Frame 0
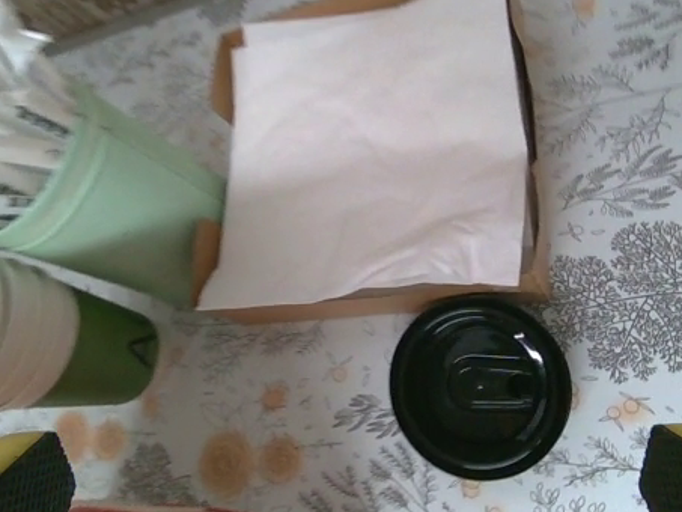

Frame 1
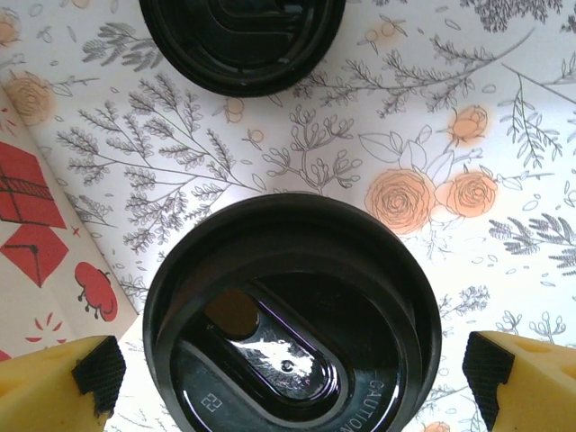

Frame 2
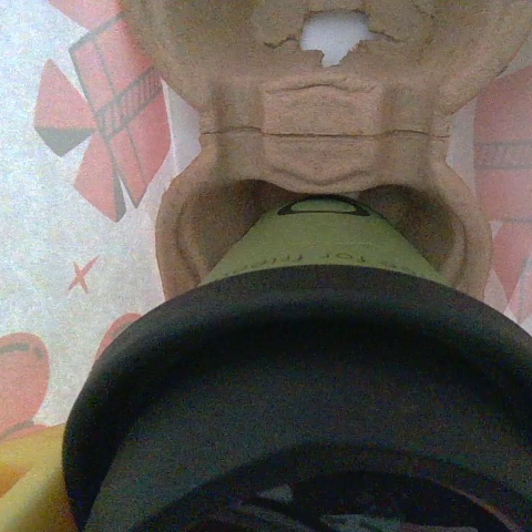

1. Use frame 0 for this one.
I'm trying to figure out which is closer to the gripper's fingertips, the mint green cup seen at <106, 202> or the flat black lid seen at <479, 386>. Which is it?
The flat black lid.
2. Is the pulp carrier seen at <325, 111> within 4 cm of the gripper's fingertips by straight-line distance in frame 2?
Nope.
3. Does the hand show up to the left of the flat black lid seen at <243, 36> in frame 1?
Nope.
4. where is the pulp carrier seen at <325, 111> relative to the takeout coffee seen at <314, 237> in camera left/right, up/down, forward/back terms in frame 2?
0.3 cm to the right, 3.4 cm up and 2.5 cm forward.
